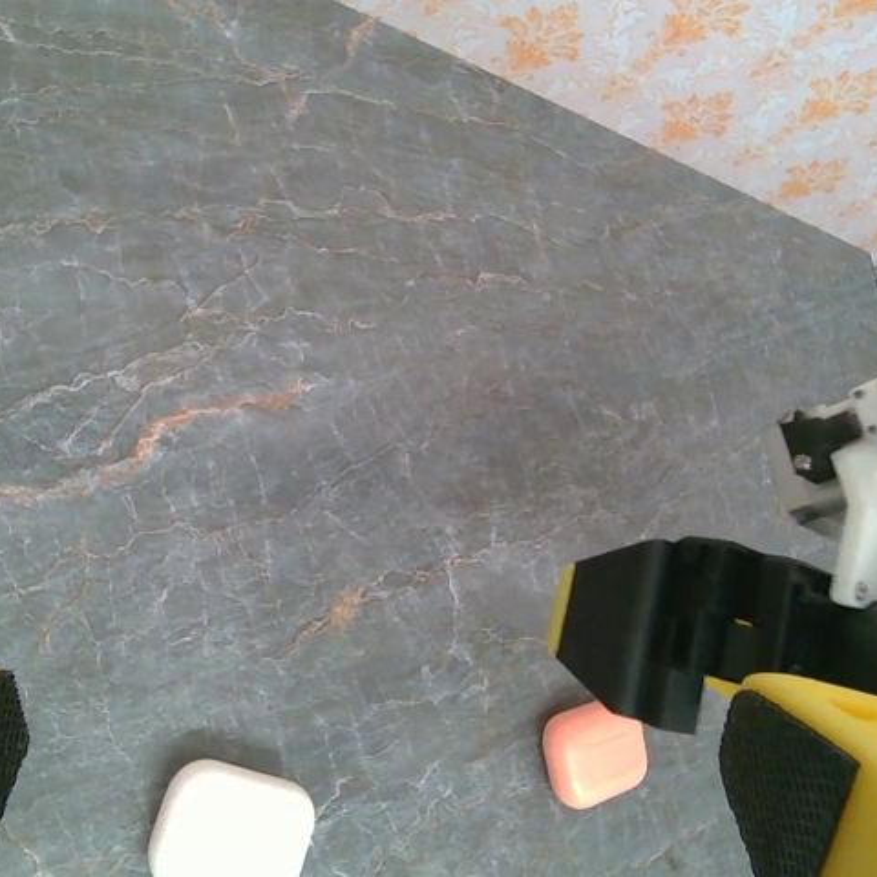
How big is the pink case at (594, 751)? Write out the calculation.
Actual size ≈ 4.7 cm
Opposite edges: (579, 705), (611, 799)
Size in pixels = √((611 − 579)² + (799 − 705)²) = 99 px
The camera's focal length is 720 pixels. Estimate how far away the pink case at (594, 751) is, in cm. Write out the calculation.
Depth = focal length × actual size / size in pixels = 720 × 4.7 / 99 = 34.2 cm
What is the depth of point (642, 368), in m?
0.468
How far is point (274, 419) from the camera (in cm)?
33.0
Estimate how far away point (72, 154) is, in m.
0.313
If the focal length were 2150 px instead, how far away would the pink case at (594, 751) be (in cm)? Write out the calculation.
Depth = focal length × actual size / size in pixels = 2150 × 4.7 / 99 = 102.1 cm
